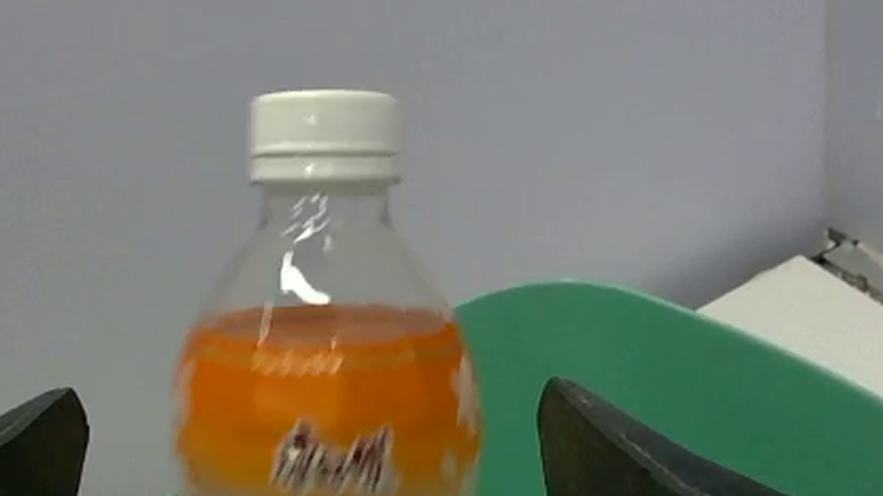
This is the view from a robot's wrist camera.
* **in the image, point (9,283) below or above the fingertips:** Above.
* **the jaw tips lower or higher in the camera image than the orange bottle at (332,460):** Higher.
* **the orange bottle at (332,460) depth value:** 6 inches.
